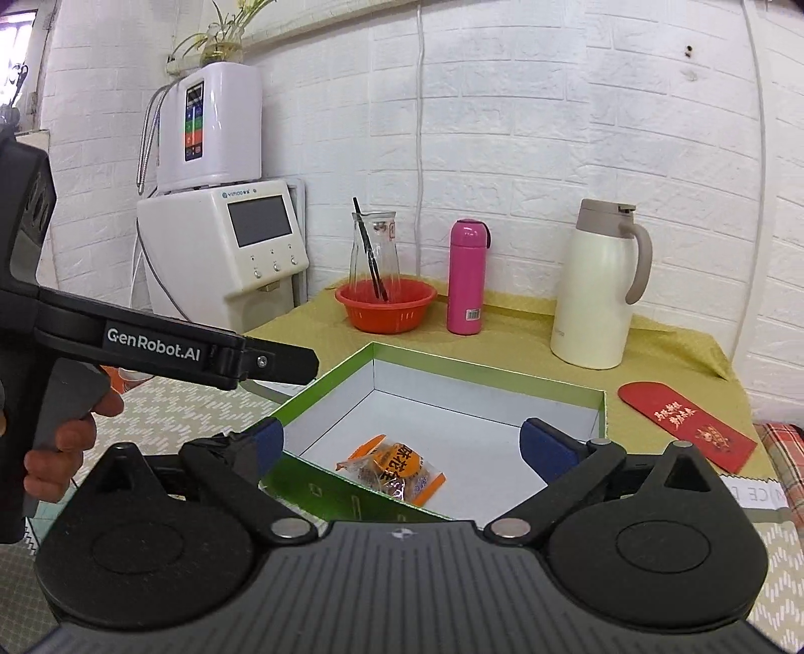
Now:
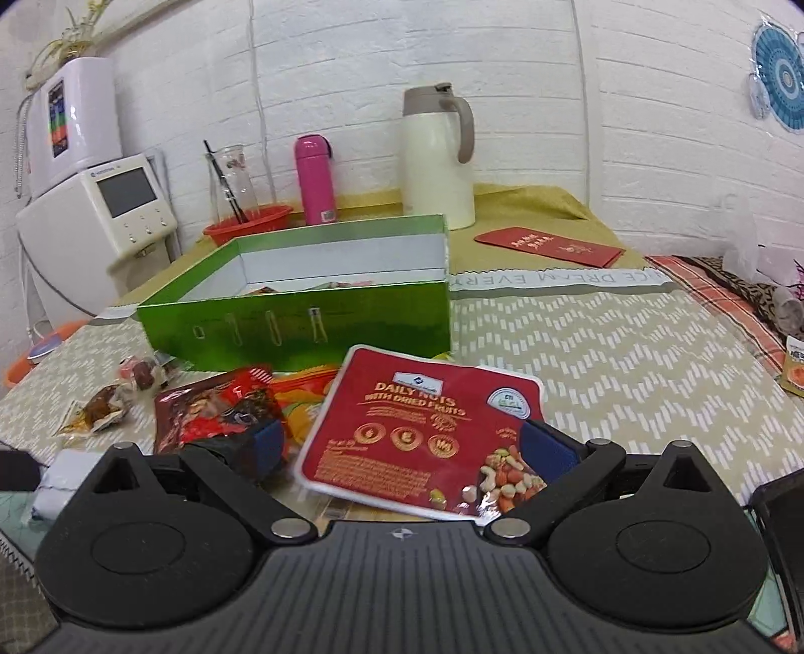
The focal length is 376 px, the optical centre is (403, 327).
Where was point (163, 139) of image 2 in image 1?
[309, 170]
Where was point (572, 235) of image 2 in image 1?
[712, 408]
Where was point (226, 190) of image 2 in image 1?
[370, 257]
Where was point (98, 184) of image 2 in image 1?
[229, 206]
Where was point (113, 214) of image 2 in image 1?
[240, 243]
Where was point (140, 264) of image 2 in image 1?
[261, 297]
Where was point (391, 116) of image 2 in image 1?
[560, 218]
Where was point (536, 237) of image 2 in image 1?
[679, 408]
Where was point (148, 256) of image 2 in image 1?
[271, 292]
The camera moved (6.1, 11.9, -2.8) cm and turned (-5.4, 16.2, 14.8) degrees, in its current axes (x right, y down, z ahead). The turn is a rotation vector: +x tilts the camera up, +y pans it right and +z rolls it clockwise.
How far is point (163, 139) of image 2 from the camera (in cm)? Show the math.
Same point in image 1: (309, 170)
Lens distortion: too large to triangulate
Depth ~ 68.6 cm
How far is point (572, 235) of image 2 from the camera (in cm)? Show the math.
Same point in image 1: (712, 408)
Lens distortion: too large to triangulate
Depth ~ 54.4 cm
